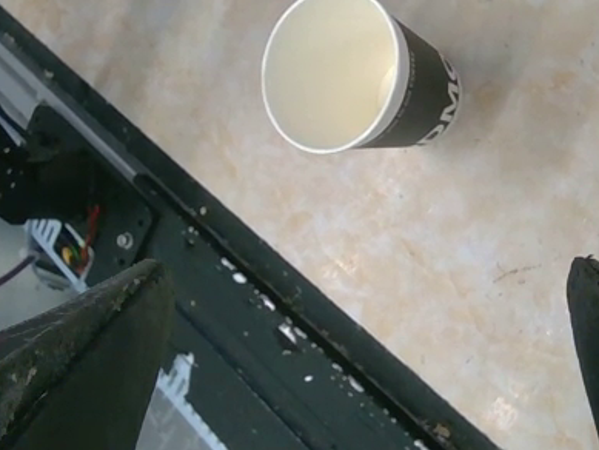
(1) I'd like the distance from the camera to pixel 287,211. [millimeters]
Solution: 502 mm
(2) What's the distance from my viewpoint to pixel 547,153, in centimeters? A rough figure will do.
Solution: 38 cm
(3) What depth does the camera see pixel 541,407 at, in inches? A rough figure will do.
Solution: 15 in
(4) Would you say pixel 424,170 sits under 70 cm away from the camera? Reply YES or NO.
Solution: YES
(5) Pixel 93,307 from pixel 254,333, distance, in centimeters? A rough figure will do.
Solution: 41 cm
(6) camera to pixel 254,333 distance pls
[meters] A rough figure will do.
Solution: 0.52 m
